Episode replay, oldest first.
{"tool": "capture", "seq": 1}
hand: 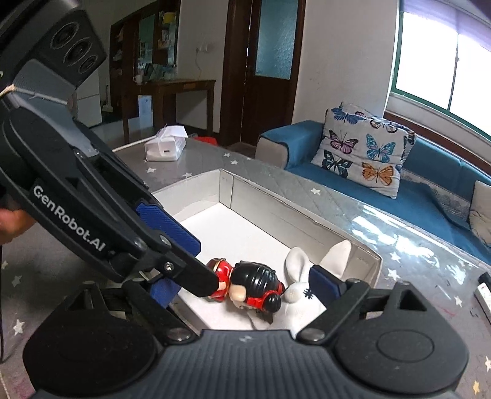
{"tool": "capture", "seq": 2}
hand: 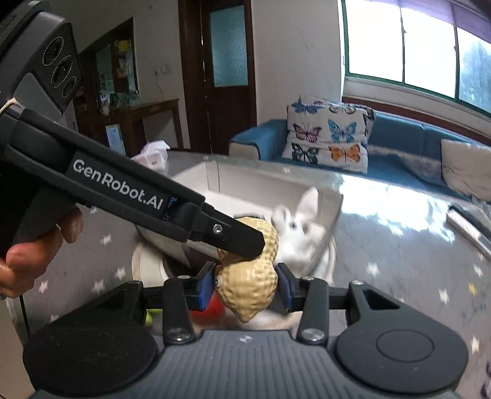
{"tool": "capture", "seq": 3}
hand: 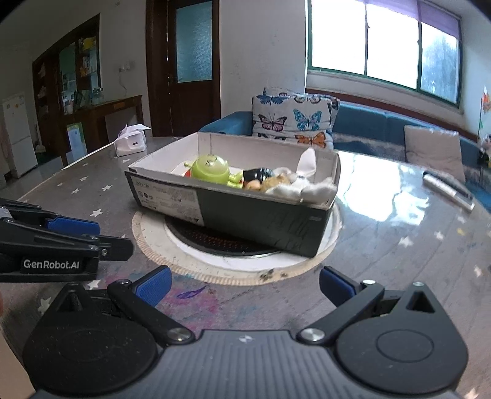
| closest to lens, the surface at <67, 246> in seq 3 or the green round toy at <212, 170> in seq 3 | surface at <67, 246> in seq 3 |
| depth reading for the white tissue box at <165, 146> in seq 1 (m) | 0.54 |
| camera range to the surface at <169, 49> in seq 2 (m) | 2.03 |
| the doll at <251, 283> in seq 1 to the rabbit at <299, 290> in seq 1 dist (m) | 0.05 |
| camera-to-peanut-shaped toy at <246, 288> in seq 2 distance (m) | 0.11 |
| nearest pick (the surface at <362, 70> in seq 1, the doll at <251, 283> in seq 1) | doll at <251, 283> in seq 1 |
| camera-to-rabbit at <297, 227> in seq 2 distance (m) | 0.31 |
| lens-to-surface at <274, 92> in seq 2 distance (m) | 1.88 |
